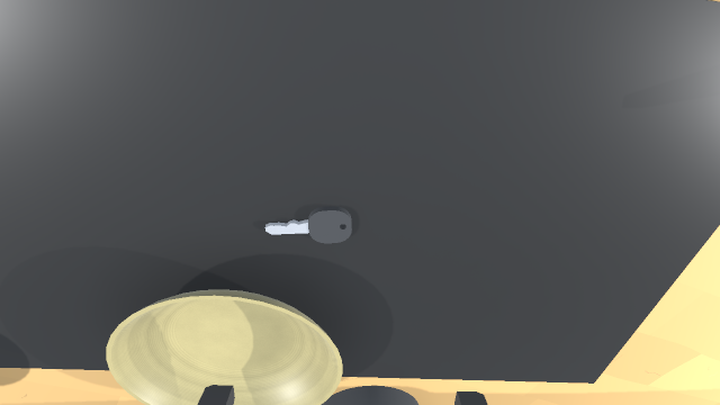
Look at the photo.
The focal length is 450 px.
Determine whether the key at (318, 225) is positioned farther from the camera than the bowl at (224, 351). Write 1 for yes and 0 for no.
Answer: 0
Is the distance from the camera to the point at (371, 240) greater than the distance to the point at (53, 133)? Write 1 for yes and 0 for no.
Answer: 1
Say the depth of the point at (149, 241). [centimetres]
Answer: 26.3 cm
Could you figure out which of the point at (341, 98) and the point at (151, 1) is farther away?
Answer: The point at (341, 98)
